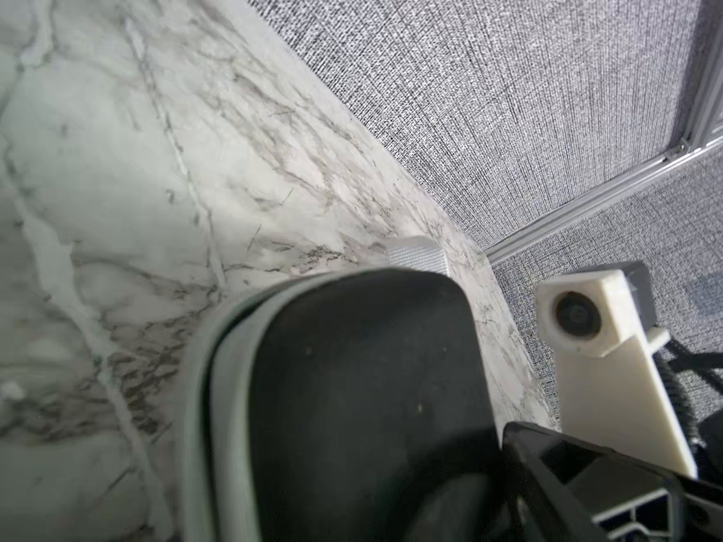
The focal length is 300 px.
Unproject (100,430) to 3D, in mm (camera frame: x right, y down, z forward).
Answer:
(-68, 39, 84)

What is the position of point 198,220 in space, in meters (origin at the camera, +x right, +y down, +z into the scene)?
(-0.068, -0.020, 0.134)

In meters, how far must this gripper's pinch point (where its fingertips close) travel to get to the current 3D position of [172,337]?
0.08

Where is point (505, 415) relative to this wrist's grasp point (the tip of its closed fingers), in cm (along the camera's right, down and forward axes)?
(16.7, 11.1, 25.6)

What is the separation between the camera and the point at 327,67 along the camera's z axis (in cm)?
35.4

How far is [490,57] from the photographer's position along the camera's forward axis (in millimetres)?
400

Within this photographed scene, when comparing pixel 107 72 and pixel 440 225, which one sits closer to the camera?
pixel 107 72

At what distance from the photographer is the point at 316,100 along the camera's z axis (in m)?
0.29

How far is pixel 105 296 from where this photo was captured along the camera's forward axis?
0.10m

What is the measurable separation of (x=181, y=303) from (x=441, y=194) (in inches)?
21.41

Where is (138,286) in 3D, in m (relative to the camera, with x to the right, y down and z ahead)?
(-0.073, 0.005, 0.106)

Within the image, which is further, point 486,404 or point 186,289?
point 186,289

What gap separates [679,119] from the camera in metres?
0.56

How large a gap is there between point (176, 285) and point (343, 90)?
0.34 m

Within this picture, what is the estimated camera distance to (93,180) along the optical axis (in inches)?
4.31

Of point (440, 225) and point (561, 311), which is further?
point (440, 225)

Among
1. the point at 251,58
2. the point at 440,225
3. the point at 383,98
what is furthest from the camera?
the point at 440,225

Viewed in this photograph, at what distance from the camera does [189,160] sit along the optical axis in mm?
144

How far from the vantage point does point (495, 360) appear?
0.41 meters

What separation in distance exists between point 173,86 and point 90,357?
0.13 meters

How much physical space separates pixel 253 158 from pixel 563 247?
2.561 ft

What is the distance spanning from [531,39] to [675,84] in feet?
1.11

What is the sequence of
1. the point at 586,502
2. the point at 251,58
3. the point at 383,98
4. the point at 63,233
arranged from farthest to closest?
the point at 383,98
the point at 251,58
the point at 63,233
the point at 586,502

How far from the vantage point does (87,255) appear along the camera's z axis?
99 millimetres

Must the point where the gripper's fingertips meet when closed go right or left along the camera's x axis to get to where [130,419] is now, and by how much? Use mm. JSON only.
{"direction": "left", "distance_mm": 72}

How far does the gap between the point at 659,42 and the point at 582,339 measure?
58.6 cm

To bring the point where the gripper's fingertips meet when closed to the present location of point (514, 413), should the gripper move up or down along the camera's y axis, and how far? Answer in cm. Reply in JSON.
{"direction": "down", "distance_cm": 12.4}
